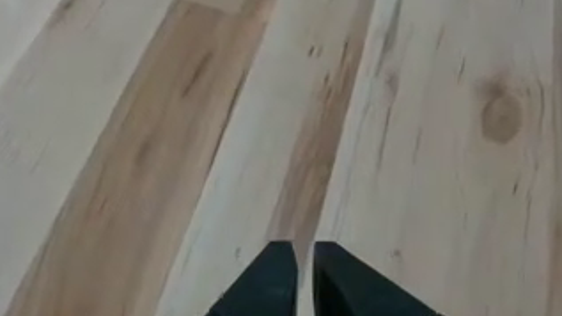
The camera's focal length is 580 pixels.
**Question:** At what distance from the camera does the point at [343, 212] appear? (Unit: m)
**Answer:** 0.213 m.

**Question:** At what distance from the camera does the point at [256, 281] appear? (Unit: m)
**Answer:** 0.084 m.

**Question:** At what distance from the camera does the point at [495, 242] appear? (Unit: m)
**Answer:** 0.218 m.

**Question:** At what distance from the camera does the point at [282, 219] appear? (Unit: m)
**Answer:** 0.207 m.

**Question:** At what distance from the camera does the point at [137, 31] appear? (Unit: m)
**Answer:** 0.241 m.

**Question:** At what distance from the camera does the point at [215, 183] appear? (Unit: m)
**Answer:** 0.210 m.

